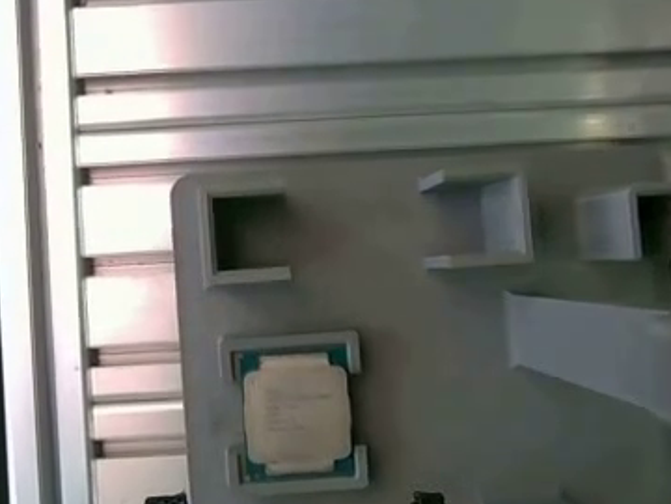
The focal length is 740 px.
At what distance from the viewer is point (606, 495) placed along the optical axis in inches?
13.30

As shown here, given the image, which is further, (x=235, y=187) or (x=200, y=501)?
(x=200, y=501)

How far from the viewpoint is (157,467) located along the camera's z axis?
31.8 cm

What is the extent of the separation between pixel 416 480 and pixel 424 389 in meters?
0.039

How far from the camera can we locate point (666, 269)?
1.127 ft

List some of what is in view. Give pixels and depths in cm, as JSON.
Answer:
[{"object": "grey holder", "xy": [442, 394], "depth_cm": 32.8}]

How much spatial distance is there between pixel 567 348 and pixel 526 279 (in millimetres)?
60

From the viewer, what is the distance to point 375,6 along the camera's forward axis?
0.333 meters

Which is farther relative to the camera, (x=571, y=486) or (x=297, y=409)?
(x=571, y=486)

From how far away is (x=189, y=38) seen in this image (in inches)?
12.67

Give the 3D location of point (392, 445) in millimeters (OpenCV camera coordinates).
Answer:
(24, 83, 325)

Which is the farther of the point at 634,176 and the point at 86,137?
the point at 634,176

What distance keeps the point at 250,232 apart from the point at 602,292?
0.515 feet

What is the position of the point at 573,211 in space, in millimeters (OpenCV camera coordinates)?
(104, -18, 337)

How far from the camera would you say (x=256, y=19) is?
1.069 feet

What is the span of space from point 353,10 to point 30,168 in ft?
0.526

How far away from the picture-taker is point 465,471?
12.96 inches

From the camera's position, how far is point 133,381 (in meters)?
0.319
